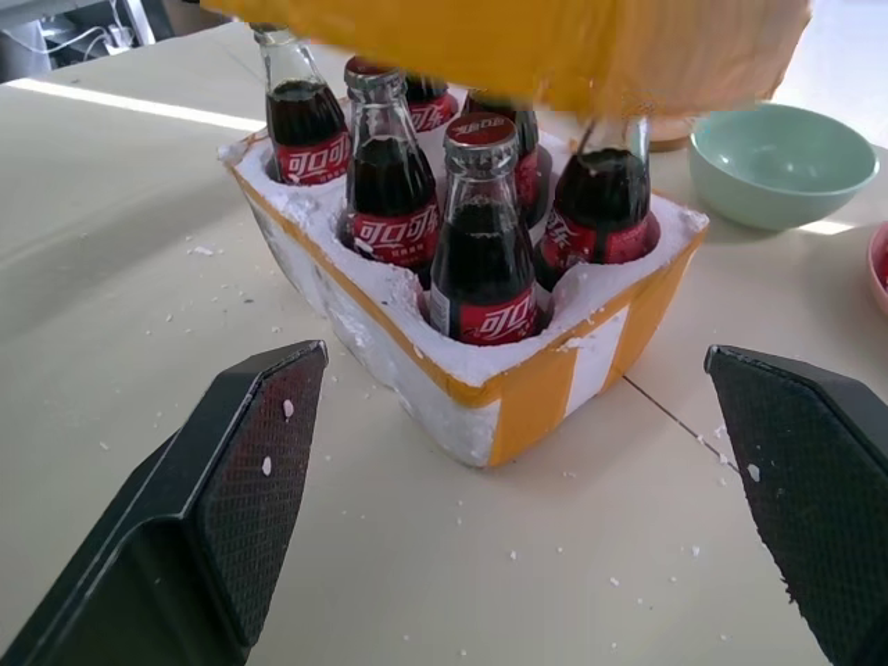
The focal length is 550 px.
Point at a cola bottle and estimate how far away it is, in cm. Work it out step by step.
Pixel: (482, 304)
Opposite edges: (482, 113), (482, 344)
Span in pixels = 344 - 113 = 231 px
Real span ~ 9.6 cm
Distance = focal length * real span / span in pixels = 550 * 9.6 / 231 = 22.9 cm
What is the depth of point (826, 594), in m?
0.067
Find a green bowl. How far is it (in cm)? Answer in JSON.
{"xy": [774, 167], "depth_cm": 45.7}
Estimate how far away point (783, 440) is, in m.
0.078
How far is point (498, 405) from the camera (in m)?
0.238
